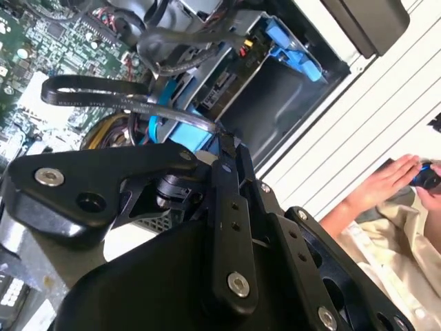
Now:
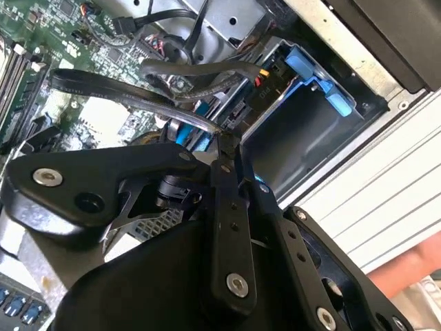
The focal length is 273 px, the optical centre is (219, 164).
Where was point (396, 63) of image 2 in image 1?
[356, 32]
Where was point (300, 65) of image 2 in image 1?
[279, 35]
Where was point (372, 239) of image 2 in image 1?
[315, 195]
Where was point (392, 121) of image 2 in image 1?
[352, 83]
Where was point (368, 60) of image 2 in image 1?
[336, 30]
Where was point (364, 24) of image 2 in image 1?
out of view
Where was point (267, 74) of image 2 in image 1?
[251, 44]
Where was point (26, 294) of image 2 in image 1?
out of view
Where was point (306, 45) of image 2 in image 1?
[281, 17]
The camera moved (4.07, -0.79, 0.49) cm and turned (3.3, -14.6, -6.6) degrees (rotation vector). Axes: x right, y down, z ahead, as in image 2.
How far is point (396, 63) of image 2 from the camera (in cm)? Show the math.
In image 1: (356, 32)
Lens distortion: small
With the camera's turn undone = (356, 32) rotated by (-3.3, 14.6, 6.6) degrees = (470, 51)
Parallax in x = 470 − 396 = 74 px
Pixels from centre = 470 − 219 = 251 px
Depth = (focal length × move right − pixels from centre × move ahead) ÷ parallax = (273 × 4.07 − 251 × 0.49) ÷ 74 = (1111.11 − 122.99) ÷ 74 = 988.12 ÷ 74 = 13.4 cm
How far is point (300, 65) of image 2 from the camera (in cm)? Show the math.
In image 1: (279, 35)
Lens distortion: small
With the camera's turn undone = (279, 35) rotated by (-3.3, 14.6, 6.6) degrees = (371, 54)
Parallax in x = 371 − 300 = 71 px
Pixels from centre = 371 − 219 = 152 px
Depth = (focal length × move right − pixels from centre × move ahead) ÷ parallax = (273 × 4.07 − 152 × 0.49) ÷ 71 = (1111.11 − 74.48) ÷ 71 = 1036.63 ÷ 71 = 14.6 cm
